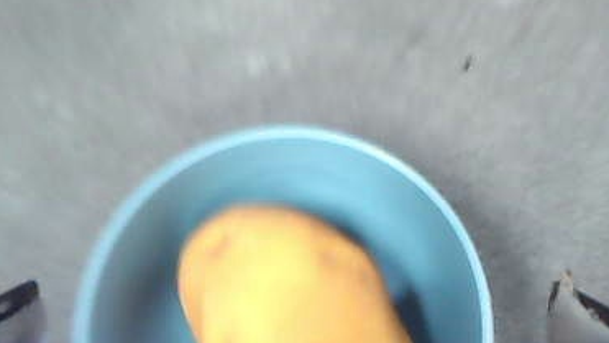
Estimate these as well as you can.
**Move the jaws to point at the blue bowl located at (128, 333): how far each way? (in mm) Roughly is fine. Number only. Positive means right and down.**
[-53, 66]

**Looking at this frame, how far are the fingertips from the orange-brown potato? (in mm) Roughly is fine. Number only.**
85

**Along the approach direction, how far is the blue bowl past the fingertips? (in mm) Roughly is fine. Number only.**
85

